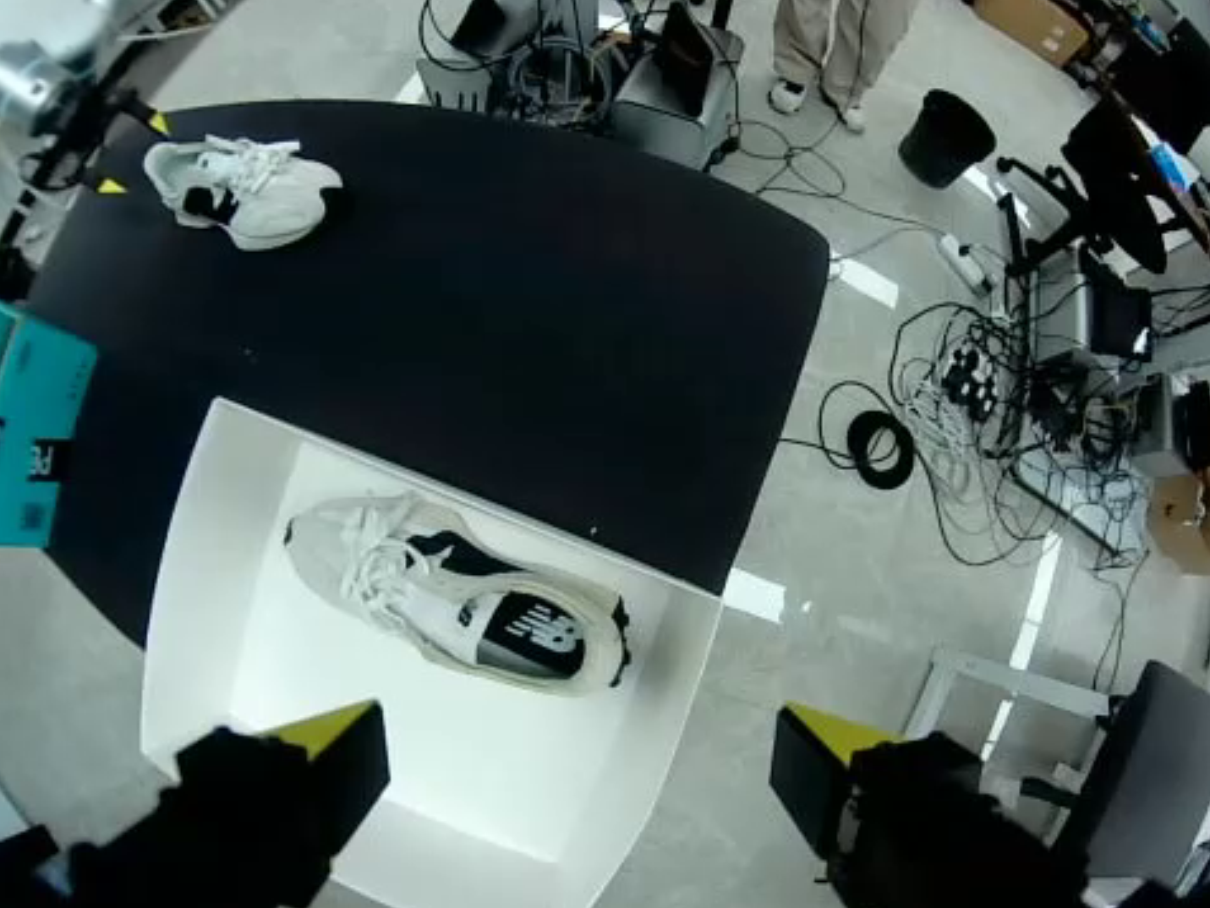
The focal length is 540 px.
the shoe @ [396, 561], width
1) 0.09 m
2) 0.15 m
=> 1) 0.09 m
